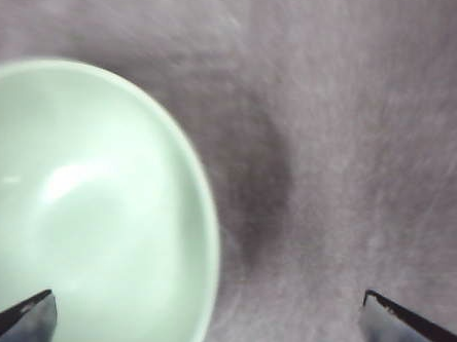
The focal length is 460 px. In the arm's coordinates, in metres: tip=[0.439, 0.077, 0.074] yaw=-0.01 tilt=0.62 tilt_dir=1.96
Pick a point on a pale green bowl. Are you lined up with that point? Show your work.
Pale green bowl: at (42, 176)
Spot straight below the gripper: (245, 302)
Offset right in the image: about -0.083 m
Offset up in the image: about 0.052 m
Image right, in the arm's axes = (cos(yaw), sin(yaw)) = (cos(-0.01), sin(-0.01)) = (1.000, -0.010)
Image up, in the arm's axes = (-sin(yaw), cos(yaw)) = (0.010, 1.000)
Move = offset right * image right + offset up * image up = -0.083 * (1.000, -0.010) + 0.052 * (0.010, 1.000) = (-0.082, 0.053) m
Target = tip + move = (0.439, 0.077) + (-0.082, 0.053) = (0.357, 0.130) m
Length of the move = sqrt((-0.082)^2 + 0.053^2) = 0.098 m
Lined up (within 0.02 m)? 0.098 >= 0.02, so no
